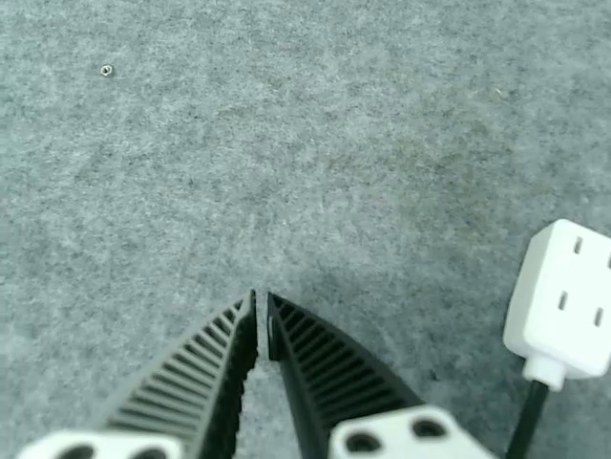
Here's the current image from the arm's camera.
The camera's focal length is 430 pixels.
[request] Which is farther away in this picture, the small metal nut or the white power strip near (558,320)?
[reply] The small metal nut
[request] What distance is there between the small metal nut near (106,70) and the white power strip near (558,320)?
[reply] 0.206m
